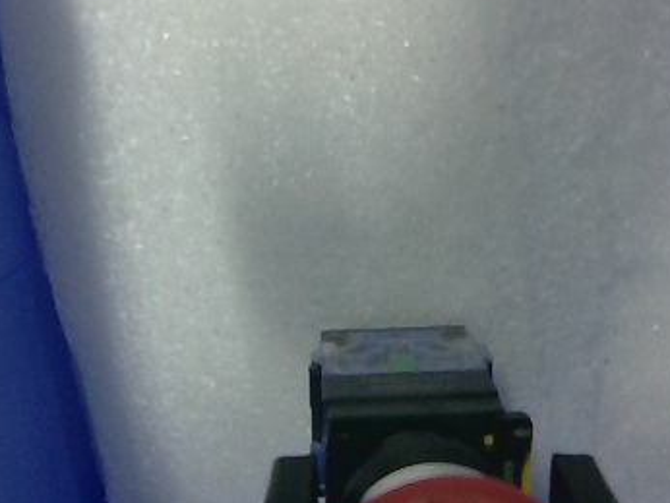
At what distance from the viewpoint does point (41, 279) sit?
20.2cm

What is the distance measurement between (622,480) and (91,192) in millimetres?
136

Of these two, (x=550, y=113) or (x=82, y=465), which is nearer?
(x=550, y=113)

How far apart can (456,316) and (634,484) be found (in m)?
0.058

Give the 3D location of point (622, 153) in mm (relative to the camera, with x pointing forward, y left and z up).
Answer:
(189, -61, 21)

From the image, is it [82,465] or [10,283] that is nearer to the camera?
[10,283]

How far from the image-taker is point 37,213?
19.5cm

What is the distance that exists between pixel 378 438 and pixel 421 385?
0.014m

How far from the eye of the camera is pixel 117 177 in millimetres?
193

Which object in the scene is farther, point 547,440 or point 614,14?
point 547,440

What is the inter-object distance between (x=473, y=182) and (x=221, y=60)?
59 millimetres

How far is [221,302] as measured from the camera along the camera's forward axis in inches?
7.86

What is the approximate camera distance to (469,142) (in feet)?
0.620

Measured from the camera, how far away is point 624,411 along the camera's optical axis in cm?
20.4

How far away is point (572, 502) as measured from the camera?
14.0 cm

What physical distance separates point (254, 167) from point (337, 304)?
0.116ft

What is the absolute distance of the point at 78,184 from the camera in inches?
7.63

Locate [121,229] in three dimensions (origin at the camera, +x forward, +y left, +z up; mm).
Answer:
(196, 46, 5)

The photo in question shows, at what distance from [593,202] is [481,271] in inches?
1.12

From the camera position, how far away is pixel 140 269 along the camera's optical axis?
0.650 ft

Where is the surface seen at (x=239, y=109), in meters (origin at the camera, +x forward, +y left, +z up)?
(0.189, 0.020, 0.030)
